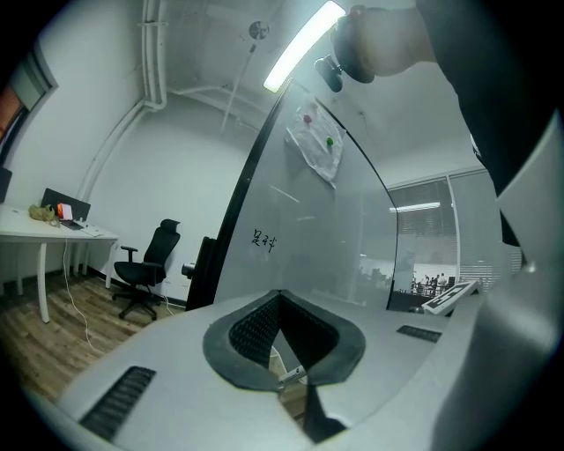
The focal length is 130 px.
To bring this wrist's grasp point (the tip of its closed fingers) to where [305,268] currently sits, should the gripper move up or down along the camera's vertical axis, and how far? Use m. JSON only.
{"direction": "down", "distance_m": 0.042}

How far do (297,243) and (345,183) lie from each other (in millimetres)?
289

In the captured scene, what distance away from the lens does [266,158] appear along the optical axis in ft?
0.806

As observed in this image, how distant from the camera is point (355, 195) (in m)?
0.446

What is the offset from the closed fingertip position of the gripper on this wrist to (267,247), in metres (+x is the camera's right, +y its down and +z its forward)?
(-0.031, -0.014, 0.129)

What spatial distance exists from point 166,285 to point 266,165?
2.319 m

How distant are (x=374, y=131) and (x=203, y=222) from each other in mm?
3377

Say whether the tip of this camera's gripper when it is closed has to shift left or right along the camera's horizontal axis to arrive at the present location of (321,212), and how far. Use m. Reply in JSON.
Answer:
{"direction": "right", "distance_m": 0.096}

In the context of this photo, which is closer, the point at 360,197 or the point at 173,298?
the point at 360,197

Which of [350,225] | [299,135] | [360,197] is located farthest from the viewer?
[360,197]

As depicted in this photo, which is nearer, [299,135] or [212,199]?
[299,135]

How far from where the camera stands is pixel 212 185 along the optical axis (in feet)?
6.403

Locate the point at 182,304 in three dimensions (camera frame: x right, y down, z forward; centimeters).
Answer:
(-149.9, 120.6, 159.8)

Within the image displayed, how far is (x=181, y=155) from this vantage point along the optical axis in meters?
1.665

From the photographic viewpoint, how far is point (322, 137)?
358 millimetres

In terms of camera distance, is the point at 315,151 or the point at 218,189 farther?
the point at 218,189

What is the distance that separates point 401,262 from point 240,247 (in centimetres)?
192.6

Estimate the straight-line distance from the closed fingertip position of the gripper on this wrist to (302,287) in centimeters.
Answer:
19.9

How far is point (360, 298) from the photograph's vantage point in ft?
1.530

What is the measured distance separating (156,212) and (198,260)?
2140mm

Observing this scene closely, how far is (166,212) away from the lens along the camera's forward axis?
1.575 meters

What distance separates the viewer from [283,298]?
9.8 centimetres

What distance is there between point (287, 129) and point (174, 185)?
2129mm

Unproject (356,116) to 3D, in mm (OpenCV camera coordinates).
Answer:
(1342, -1936, 1755)

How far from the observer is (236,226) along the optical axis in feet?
0.689

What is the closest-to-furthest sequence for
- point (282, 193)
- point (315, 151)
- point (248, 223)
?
point (248, 223) → point (282, 193) → point (315, 151)

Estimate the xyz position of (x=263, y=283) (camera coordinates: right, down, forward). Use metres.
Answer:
(-0.032, 0.104, 0.230)
